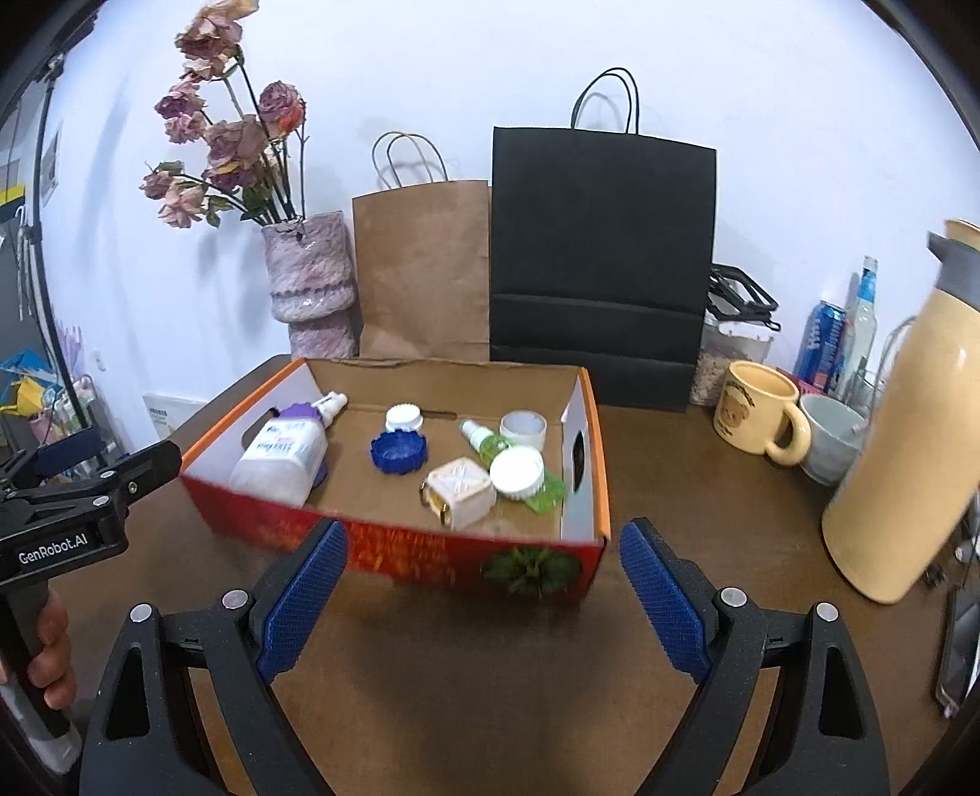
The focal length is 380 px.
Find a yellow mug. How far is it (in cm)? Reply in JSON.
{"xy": [757, 405], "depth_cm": 32.1}
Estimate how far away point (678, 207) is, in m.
0.314
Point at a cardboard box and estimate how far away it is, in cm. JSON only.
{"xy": [519, 551], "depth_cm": 19.1}
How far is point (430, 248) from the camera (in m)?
0.441
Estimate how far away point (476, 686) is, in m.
0.173
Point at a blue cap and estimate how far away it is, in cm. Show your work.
Pixel: (396, 452)
Endpoints: (370, 452), (427, 452)
Size in pixels = 427 - 370 = 57 px
Real size ≈ 5.2 cm
Depth = focal length · real size / size in pixels = 380 · 5.2 / 57 = 34.7 cm
